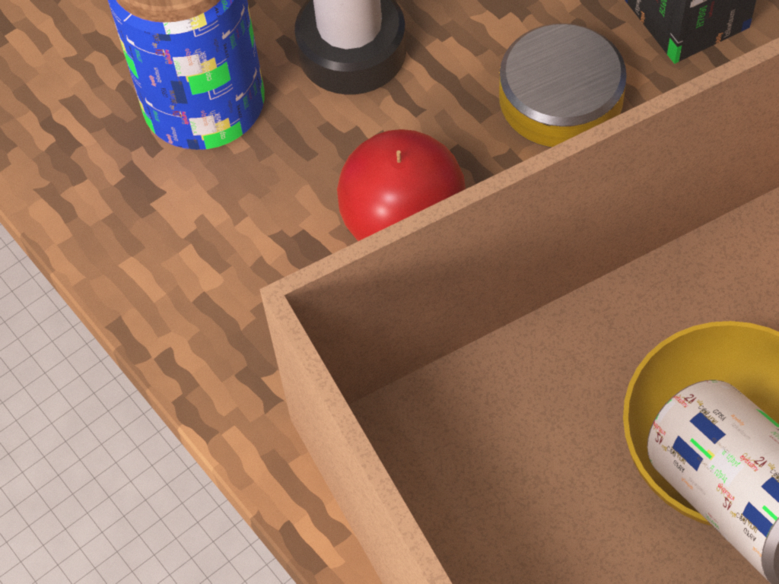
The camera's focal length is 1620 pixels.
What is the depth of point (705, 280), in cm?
104.2
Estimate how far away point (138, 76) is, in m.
1.053
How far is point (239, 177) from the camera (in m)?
1.099
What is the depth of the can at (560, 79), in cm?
109.7
